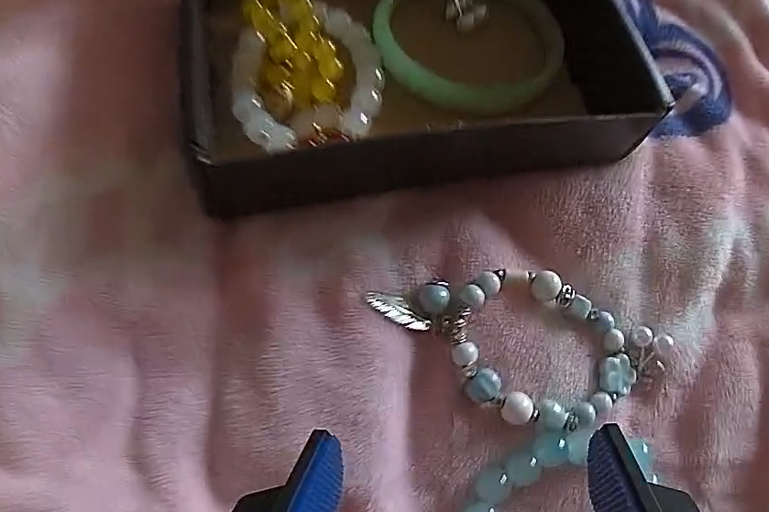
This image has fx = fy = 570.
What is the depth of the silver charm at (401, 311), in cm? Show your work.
True span: about 2.1 cm
Edges: (372, 292), (429, 330)
Span in pixels = sqrt((429 - 372)^2 + (330 - 292)^2) = 69 px
Depth = focal length * true span / span in pixels = 570 * 2.1 / 69 = 17.3 cm
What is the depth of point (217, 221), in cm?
16.1
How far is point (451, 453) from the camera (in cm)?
17.1
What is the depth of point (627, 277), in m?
0.196
